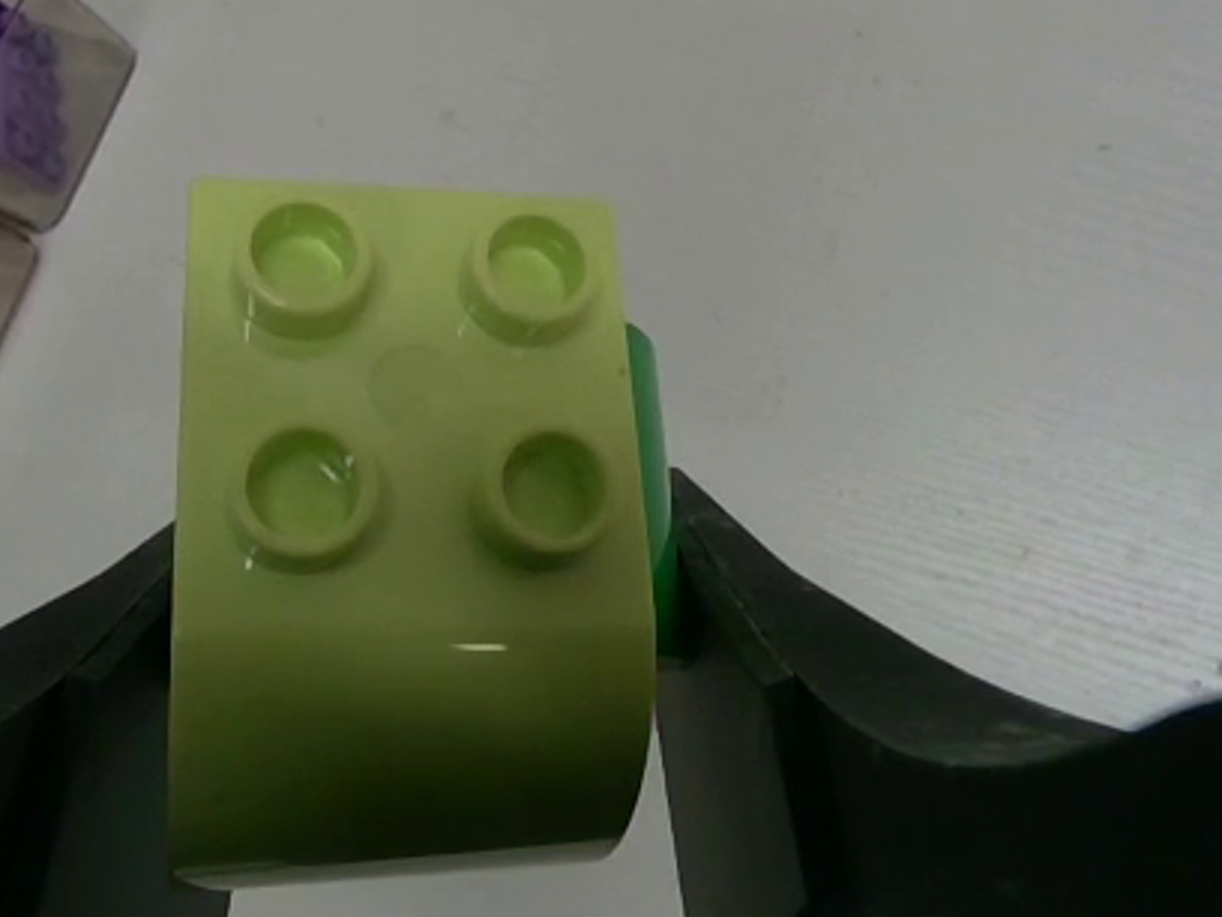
**Question:** What's the yellow-green four-stud brick at (408, 546)'s width?
**Answer:** I'd put it at 41 mm.

**Question:** how big is the yellow-green four-stud brick at (408, 546) lengthwise
**Answer:** Somewhere around 60 mm.

**Question:** From where this photo was taken, how far away is the yellow-green four-stud brick at (408, 546)?
**Answer:** That's 99 mm.

